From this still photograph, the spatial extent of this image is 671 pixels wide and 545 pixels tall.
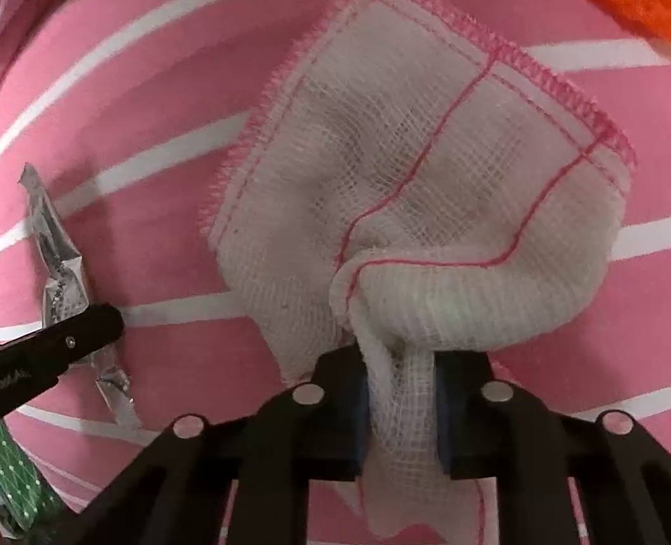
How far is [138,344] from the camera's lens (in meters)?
0.162

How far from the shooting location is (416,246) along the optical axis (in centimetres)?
10.7

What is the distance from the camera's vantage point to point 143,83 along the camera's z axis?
14.0cm

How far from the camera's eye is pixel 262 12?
0.121m

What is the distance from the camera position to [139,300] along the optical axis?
0.158m

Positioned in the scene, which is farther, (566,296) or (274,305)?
(274,305)

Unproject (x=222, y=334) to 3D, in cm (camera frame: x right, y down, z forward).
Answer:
(-4.4, 2.4, 14.6)

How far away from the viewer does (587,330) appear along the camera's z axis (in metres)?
0.107

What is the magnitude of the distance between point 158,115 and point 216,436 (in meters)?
0.124

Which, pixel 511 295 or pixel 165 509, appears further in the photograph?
pixel 511 295

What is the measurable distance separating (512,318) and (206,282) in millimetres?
109

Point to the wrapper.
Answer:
(59, 263)

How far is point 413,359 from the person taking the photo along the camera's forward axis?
0.315 ft

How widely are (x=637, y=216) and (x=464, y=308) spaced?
0.228ft

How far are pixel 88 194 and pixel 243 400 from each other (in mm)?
119

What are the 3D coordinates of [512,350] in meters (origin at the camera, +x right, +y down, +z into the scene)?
(0.056, 0.027, 0.116)

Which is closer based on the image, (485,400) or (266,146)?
(485,400)

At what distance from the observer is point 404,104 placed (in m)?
0.106
